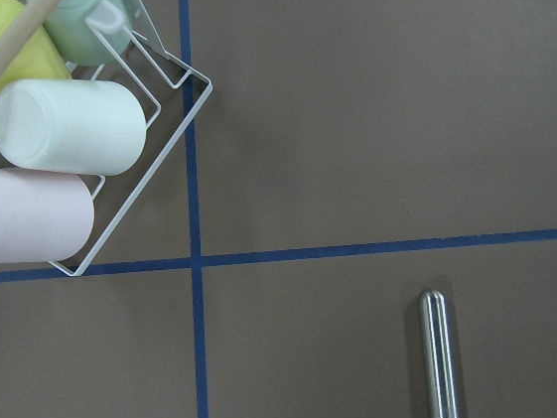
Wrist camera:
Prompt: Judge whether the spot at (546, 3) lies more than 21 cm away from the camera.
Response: yes

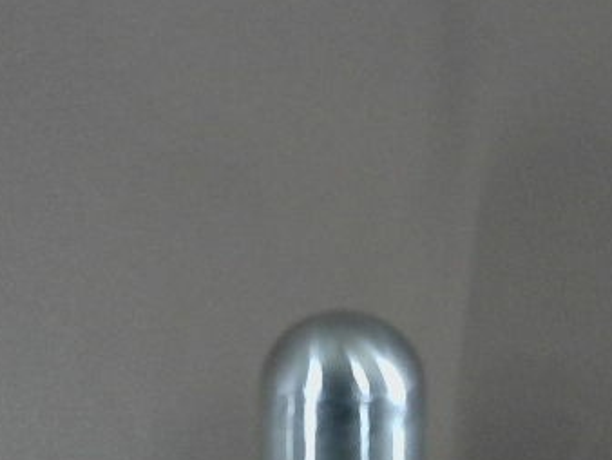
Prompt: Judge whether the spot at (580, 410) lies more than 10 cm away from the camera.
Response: yes

